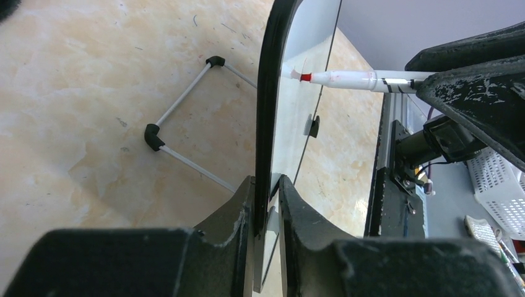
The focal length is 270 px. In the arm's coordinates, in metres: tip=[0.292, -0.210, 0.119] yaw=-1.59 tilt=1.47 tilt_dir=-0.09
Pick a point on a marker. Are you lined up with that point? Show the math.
Marker: at (376, 80)
Where the gripper would land if lowered vertically: (196, 230)
Error right in the image ≈ 0.014 m
Error up in the image ≈ 0.026 m
Image right, in the arm's axes = (cos(yaw), sin(yaw)) = (cos(-1.59), sin(-1.59)) = (-0.019, -1.000)
Image up, in the arm's axes = (-sin(yaw), cos(yaw)) = (1.000, -0.019)
Move = error right × image right + error up × image up = 0.014 × (-0.019, -1.000) + 0.026 × (1.000, -0.019) = (0.026, -0.014) m
Target = tip + move = (0.292, -0.210) + (0.026, -0.014) = (0.318, -0.224) m
Distance to move = √(0.026² + (-0.014)²) = 0.030 m
Lined up (within 0.02 m)? 0.030 ≥ 0.02, so no
